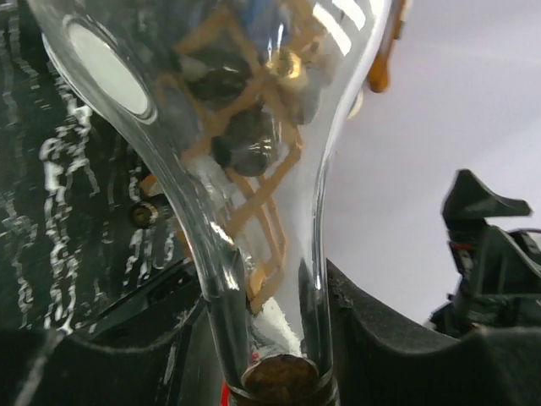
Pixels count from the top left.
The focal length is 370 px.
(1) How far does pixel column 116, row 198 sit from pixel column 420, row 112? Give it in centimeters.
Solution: 66.5 cm
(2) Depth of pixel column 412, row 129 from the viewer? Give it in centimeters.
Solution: 81.7 cm
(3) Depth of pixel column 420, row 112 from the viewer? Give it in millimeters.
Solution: 807 mm
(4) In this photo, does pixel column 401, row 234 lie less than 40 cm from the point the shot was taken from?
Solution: nope
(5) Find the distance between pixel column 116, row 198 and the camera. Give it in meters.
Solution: 0.442 m
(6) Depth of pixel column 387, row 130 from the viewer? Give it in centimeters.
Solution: 82.7 cm
